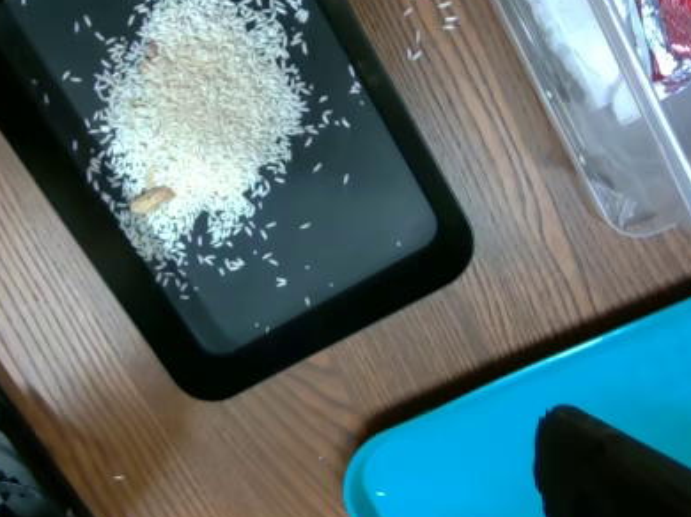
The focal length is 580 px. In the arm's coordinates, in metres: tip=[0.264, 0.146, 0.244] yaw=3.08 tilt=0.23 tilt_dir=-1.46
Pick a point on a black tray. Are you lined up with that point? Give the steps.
Black tray: pixel (381, 250)
Where the gripper would land: (280, 186)
Offset right in the image ≈ 0.061 m
Offset up in the image ≈ -0.038 m
Image right, in the arm's axes = (cos(yaw), sin(yaw)) = (cos(3.08), sin(3.08)) = (-0.998, 0.062)
Image up, in the arm's axes = (-sin(yaw), cos(yaw)) = (-0.062, -0.998)
Move = offset right × image right + offset up × image up = 0.061 × (-0.998, 0.062) + (-0.038) × (-0.062, -0.998) = (-0.059, 0.042) m
New position = tip + move = (0.264, 0.146) + (-0.059, 0.042) = (0.205, 0.188) m
Distance to move = √((-0.059)² + 0.042²) = 0.072 m
Lined up (within 0.02 m)? 0.072 ≥ 0.02, so no
